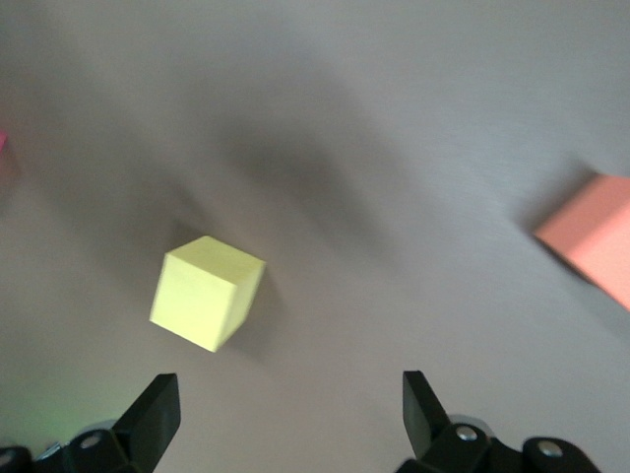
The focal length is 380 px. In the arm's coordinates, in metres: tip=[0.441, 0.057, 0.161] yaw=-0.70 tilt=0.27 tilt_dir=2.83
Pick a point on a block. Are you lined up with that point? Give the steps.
Block: pixel (209, 280)
Going straight down, the gripper lands at: (350, 267)
Offset right in the picture ~ -0.098 m
Offset up in the picture ~ 0.002 m
Picture right, in the arm's axes = (cos(yaw), sin(yaw)) = (cos(-0.70), sin(-0.70)) = (0.765, -0.644)
Picture up, in the arm's axes = (-sin(yaw), cos(yaw)) = (0.644, 0.765)
Move = offset right * picture right + offset up * picture up = -0.098 * (0.765, -0.644) + 0.002 * (0.644, 0.765) = (-0.074, 0.065) m
New position = tip + move = (0.441, 0.057) + (-0.074, 0.065) = (0.367, 0.122) m
Length of the move = sqrt((-0.074)**2 + 0.065**2) = 0.098 m
Lined up (within 0.02 m)? 0.098 >= 0.02, so no
